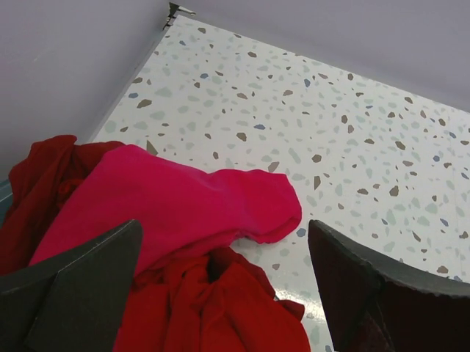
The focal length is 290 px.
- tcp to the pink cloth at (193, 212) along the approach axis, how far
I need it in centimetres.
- ~9 cm
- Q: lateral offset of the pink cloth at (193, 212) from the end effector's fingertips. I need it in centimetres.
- left 4 cm
